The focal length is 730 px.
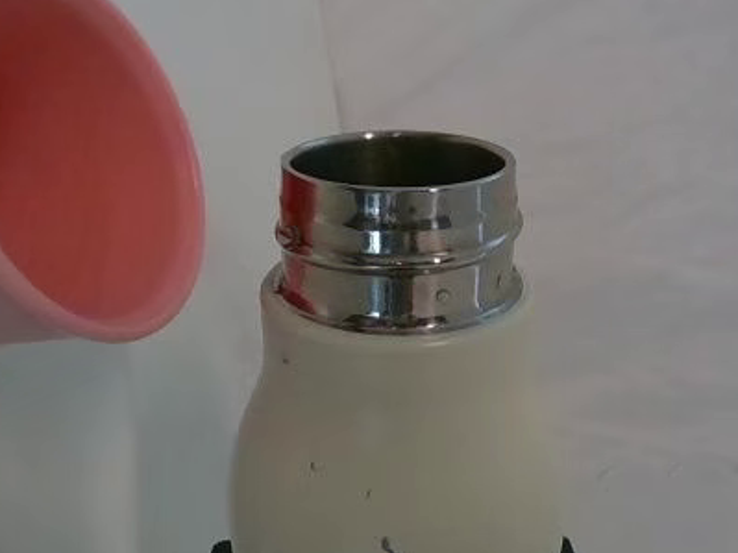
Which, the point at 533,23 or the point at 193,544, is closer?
the point at 193,544

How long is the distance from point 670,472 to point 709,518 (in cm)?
3.3

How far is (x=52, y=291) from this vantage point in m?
0.16

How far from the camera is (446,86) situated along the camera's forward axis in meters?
0.49

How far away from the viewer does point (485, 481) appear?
0.12 metres

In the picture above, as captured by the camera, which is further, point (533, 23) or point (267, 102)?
point (533, 23)

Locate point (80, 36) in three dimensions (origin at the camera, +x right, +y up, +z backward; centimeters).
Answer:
(-5.7, 4.7, -14.5)

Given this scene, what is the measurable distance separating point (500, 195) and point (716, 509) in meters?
0.38

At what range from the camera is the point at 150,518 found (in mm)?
245

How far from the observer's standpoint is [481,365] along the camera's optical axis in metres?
0.12

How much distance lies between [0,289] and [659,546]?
417mm

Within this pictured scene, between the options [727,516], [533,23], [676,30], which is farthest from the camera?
[533,23]

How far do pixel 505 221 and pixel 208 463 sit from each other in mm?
205

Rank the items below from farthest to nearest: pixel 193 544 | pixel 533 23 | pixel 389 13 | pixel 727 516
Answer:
pixel 389 13, pixel 533 23, pixel 727 516, pixel 193 544

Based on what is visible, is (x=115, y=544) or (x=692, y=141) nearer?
(x=115, y=544)

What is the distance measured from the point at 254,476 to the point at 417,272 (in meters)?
0.05

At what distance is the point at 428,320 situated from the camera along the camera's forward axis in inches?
4.48

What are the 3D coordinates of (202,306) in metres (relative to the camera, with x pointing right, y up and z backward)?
(-0.070, -0.013, -0.306)

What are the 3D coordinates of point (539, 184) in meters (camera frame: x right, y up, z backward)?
(0.107, 0.058, -0.464)

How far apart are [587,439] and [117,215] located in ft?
1.17

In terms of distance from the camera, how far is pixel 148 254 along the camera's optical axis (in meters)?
0.15

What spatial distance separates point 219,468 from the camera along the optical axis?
29.1cm

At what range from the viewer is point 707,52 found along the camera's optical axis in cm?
43.2
